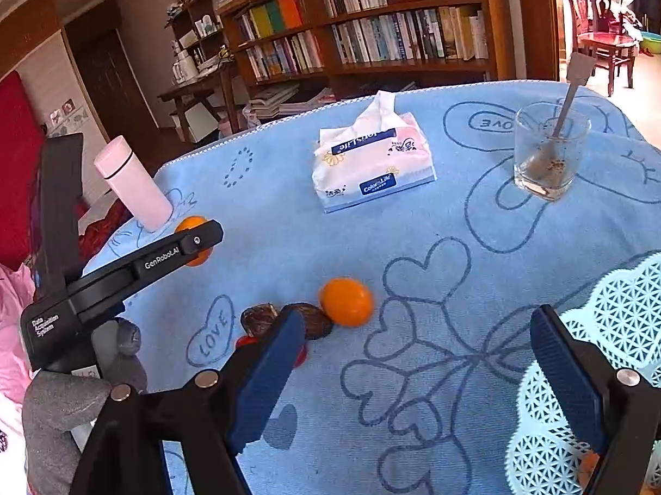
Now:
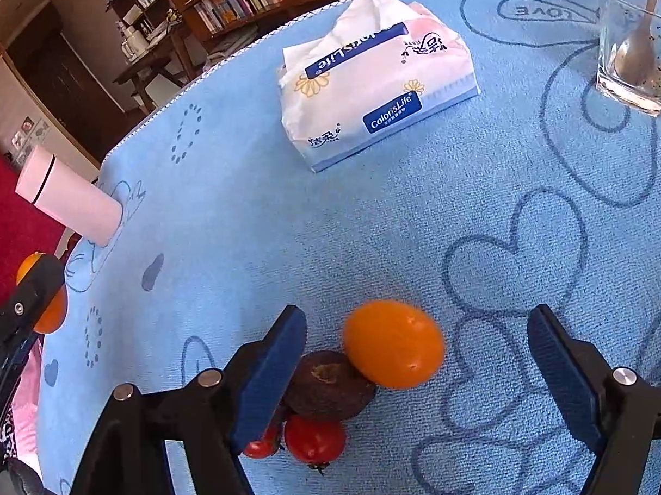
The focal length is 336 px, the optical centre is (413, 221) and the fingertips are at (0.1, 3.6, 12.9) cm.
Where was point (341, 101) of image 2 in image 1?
[349, 172]
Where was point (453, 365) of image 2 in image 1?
[377, 322]
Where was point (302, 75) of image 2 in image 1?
[329, 151]
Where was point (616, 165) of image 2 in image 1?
[503, 229]
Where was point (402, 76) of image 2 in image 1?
[386, 163]
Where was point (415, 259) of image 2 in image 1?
[370, 265]
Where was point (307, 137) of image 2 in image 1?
[325, 189]
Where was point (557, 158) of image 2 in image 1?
[466, 222]
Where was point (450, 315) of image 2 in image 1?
[382, 296]
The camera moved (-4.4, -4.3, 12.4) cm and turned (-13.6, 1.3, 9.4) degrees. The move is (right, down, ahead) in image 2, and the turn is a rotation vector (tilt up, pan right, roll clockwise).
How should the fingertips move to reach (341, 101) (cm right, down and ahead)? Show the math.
Same point in image 1: (349, 172)
Lens distortion: too large to triangulate
Estimated depth ≈ 18.7 cm
Right of the camera ≈ -4.3 cm
Down from the camera ≈ -7.1 cm
From the fingertips = (right, down, depth) - fingertips = (-4.3, -7.1, 18.7) - (0.1, 3.6, 12.9) = (-4.4, -10.7, 5.8) cm
Between the fingers? no
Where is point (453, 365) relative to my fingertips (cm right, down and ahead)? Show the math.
Same point in image 1: (377, 322)
Lens distortion: small
Without the rotation = (377, 322) rotated by (13.6, -1.3, -9.4) degrees = (381, 245)
Parallax in y = 245 - 365 = -120 px
Pixels from centre = 245 - 221 = 24 px
Depth = (focal length × move down - pixels from centre × move ahead) / parallax = (336 × (-4.3) - 24 × 12.4) / (-120) = (-1444.8 - 297.6) / (-120) = -1742.4 / (-120) = 14.5 cm
Right of the camera ≈ 1.8 cm
Down from the camera ≈ 6.7 cm
From the fingertips = (right, down, depth) - fingertips = (1.8, 6.7, 14.5) - (0.1, 3.6, 12.9) = (1.7, 3.1, 1.6) cm
Between the fingers? no
